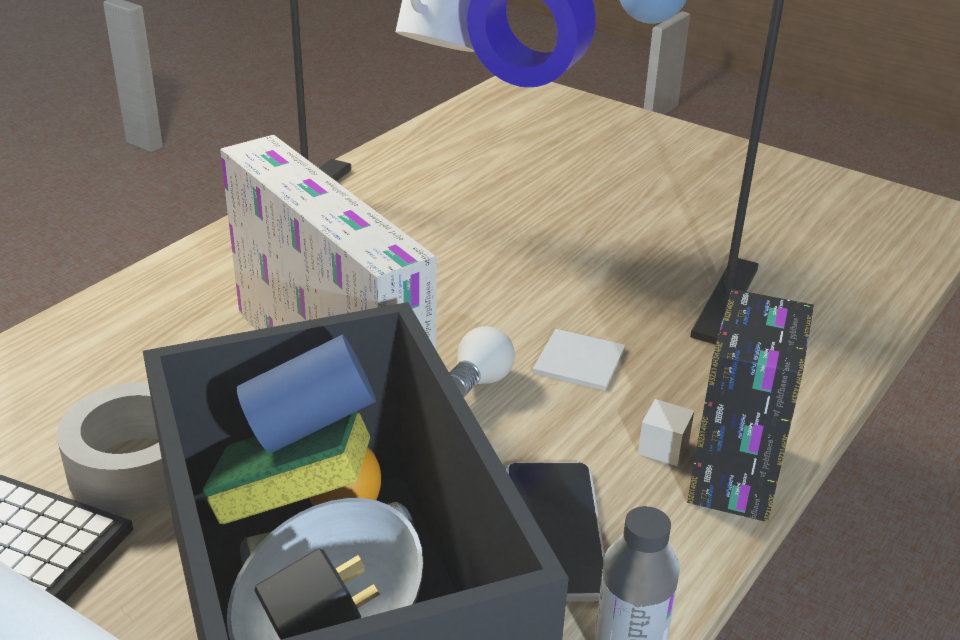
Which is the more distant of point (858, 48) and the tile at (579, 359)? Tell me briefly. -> Of the two, point (858, 48) and the tile at (579, 359), the farther is point (858, 48).
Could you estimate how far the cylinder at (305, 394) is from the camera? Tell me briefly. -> The estimated depth of the cylinder at (305, 394) from the camera is 30.3 inches.
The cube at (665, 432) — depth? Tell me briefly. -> Relative to the camera, the cube at (665, 432) sits at a depth of 37.9 inches.
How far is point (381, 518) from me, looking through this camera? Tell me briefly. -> Looking through the camera, point (381, 518) is about 30.4 inches away.
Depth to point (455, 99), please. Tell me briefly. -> Point (455, 99) lies at roughly 63.6 inches from the camera.
